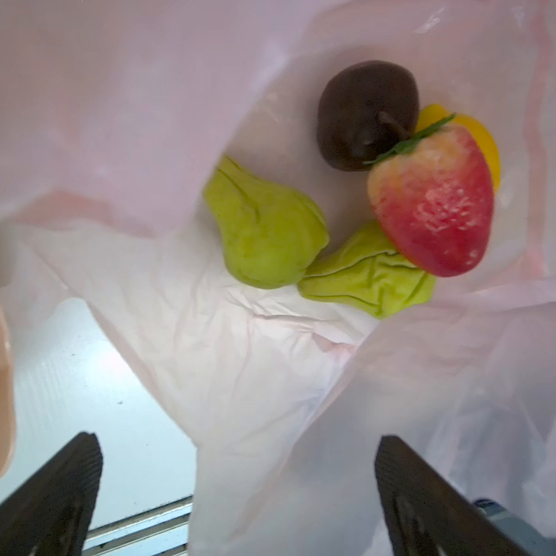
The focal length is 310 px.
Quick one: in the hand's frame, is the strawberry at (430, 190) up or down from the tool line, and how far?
5.4 centimeters up
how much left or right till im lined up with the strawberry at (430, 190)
9.5 centimeters right
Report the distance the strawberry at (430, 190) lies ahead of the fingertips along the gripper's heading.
Roughly 9.4 centimeters
